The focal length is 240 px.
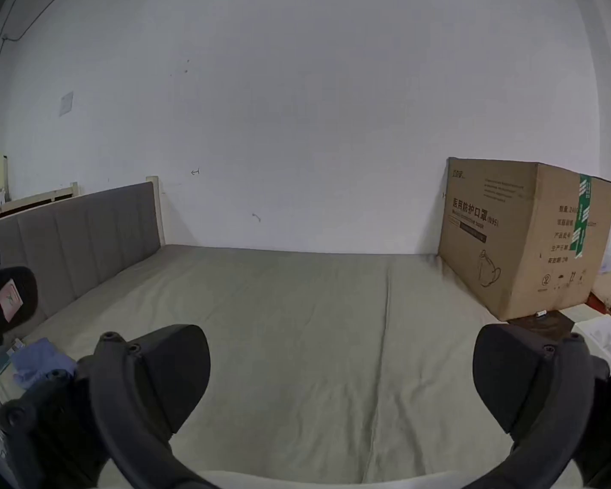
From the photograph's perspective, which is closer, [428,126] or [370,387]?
[370,387]

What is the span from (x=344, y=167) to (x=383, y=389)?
35.27 inches

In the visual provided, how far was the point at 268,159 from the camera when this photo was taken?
3.529 feet

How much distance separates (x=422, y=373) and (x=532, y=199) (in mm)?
538

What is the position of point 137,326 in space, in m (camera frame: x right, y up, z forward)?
(-0.503, -0.252, 0.596)

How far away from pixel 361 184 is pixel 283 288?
1.915 feet

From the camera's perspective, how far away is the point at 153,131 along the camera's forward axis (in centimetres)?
108.8

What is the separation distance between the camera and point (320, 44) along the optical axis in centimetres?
86.0

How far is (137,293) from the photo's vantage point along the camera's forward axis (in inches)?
29.82

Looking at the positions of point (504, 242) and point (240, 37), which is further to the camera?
point (240, 37)

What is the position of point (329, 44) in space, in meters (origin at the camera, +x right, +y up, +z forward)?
(0.080, 0.909, 0.856)

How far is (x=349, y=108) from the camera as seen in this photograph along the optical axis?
95.3cm

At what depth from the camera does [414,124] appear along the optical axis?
93.5cm

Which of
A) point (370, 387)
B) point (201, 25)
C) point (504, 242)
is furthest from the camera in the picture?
point (201, 25)

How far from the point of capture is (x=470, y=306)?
667 millimetres

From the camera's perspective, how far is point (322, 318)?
686 mm

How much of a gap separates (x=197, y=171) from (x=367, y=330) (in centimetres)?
106.3

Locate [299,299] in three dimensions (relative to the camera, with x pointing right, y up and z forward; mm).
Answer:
(-22, -180, 787)

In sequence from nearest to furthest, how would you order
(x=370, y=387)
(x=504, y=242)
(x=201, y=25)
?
(x=370, y=387)
(x=504, y=242)
(x=201, y=25)

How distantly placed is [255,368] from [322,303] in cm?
32.3

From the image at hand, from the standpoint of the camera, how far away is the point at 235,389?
447 mm

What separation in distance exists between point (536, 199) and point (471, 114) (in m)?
0.671

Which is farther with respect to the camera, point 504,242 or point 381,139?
point 381,139
